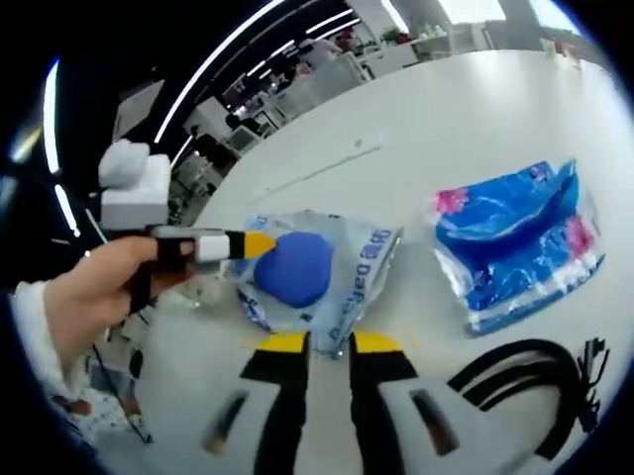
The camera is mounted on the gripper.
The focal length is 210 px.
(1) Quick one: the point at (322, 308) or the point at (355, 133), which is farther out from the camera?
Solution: point at (355, 133)
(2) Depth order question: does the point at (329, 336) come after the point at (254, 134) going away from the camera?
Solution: No.
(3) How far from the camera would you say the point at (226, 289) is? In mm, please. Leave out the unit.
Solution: 265
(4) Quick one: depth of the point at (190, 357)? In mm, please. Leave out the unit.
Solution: 222
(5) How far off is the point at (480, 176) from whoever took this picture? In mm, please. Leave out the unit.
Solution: 144
